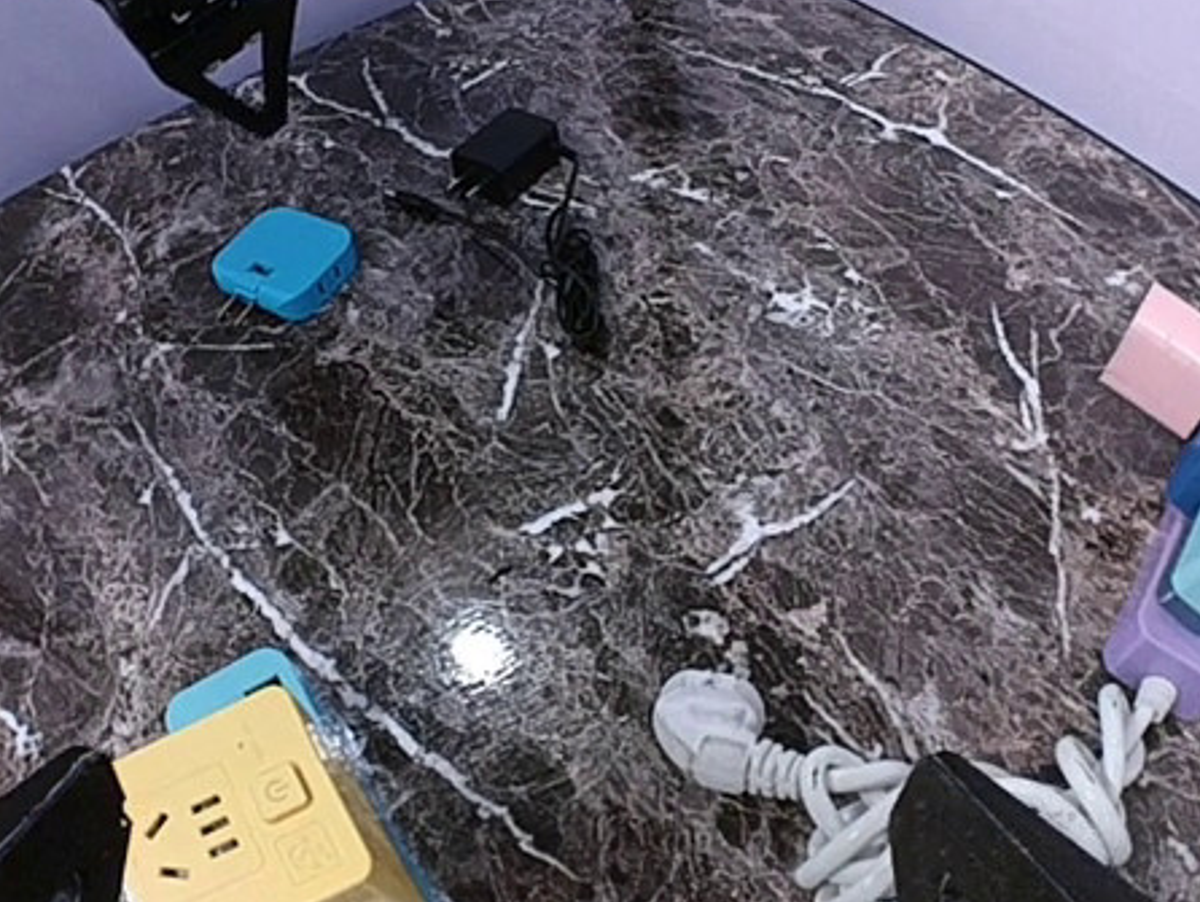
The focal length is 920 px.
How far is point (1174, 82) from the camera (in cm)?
41.8
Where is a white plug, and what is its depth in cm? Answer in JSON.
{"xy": [711, 717], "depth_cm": 25.5}
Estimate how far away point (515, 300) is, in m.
0.426
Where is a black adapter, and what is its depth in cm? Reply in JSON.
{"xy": [515, 146], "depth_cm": 46.5}
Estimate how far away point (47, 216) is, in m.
0.536
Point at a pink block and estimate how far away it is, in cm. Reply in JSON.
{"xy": [1171, 367], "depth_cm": 26.6}
